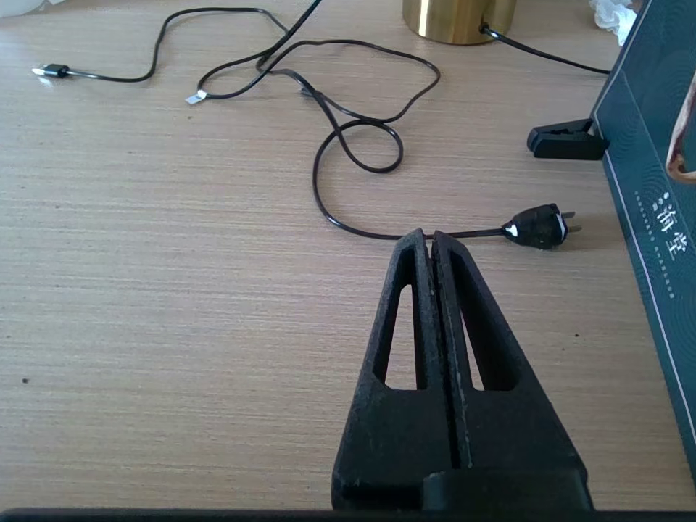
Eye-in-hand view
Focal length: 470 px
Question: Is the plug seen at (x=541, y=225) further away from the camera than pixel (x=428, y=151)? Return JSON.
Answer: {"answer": false}

